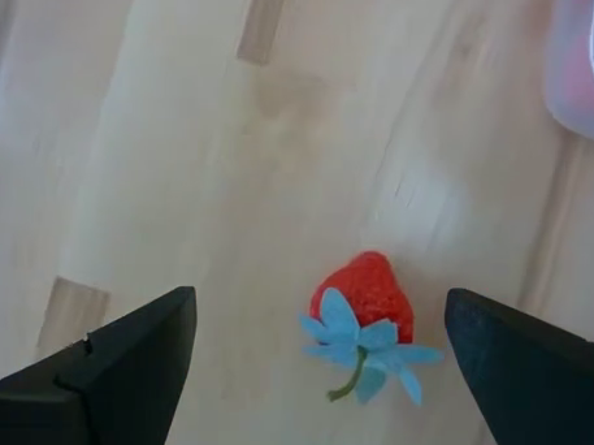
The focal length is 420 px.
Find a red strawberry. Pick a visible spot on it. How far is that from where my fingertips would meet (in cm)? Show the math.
Where the fingertips would meet: at (323, 306), depth ~ 11.0 cm
Red strawberry: at (363, 280), depth ~ 14.1 cm
Ahead = object depth - fingertip depth = 14.1 - 11.0 = 3.1 cm
Right of the fingertips ~ 1.6 cm
Down from the fingertips ~ -0.3 cm
Distance = sqrt(ahead**2 + right**2 + down**2) = sqrt(3.1**2 + 1.6**2 + (-0.3)**2) = 3.5 cm
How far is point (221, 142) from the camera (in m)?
0.168
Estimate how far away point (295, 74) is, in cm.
16.5
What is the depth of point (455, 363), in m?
0.155
